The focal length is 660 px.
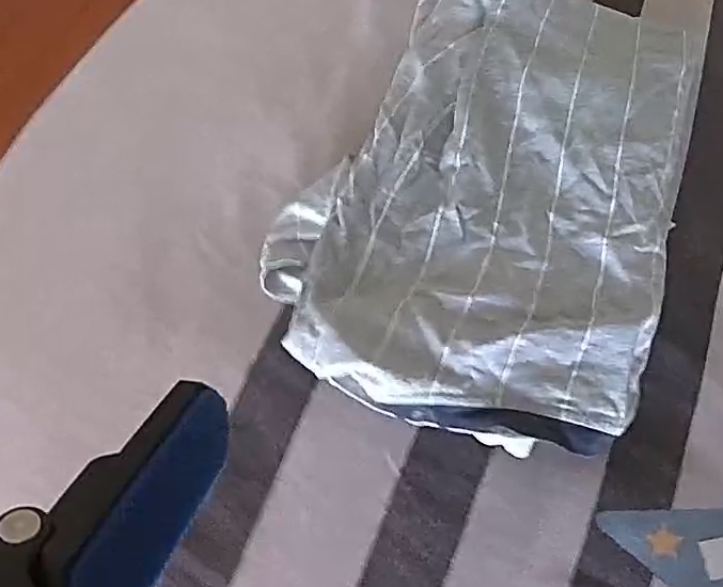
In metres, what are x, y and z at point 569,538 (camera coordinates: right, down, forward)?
(0.101, 0.129, 0.316)

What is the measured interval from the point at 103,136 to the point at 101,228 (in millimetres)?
84

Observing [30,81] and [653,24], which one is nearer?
[653,24]

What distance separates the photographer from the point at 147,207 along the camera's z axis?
0.438 m

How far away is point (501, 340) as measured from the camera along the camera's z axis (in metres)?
0.328

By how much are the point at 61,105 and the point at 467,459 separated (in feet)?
1.346

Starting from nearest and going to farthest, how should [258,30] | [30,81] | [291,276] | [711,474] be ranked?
[711,474], [291,276], [258,30], [30,81]

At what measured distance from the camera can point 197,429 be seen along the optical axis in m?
0.110

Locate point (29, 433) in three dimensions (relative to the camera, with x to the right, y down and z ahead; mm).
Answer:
(-211, 92, 376)

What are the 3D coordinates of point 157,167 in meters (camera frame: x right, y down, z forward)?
(-0.147, -0.084, 0.452)

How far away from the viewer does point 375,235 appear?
37.2 centimetres

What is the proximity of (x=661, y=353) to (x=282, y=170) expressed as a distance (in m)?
0.266

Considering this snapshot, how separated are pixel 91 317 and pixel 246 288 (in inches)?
4.22

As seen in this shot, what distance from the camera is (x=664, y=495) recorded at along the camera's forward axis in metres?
0.317

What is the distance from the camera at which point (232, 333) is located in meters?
0.391

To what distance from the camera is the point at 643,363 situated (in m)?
0.337

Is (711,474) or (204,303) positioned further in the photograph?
(204,303)

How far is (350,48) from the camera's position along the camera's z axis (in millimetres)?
481

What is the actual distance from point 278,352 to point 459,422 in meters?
0.115

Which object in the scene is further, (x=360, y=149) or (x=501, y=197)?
(x=360, y=149)

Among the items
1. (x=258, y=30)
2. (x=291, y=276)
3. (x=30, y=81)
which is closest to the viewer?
(x=291, y=276)

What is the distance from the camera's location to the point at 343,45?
1.584 feet

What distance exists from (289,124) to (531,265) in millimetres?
205
